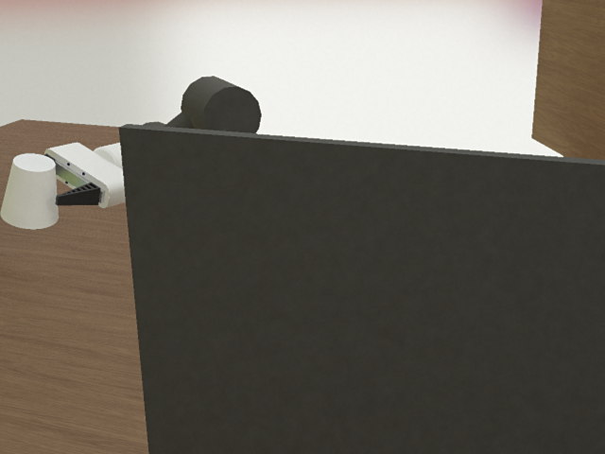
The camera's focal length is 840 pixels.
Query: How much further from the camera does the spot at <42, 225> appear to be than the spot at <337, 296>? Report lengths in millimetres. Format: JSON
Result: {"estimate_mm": 158}
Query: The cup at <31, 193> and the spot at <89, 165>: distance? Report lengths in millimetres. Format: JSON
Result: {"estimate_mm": 117}
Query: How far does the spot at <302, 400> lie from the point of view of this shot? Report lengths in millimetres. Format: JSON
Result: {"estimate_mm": 1093}
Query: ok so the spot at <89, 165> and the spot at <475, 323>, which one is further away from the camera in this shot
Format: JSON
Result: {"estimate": "spot at <89, 165>"}
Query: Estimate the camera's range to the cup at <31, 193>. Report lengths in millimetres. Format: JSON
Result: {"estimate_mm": 1157}
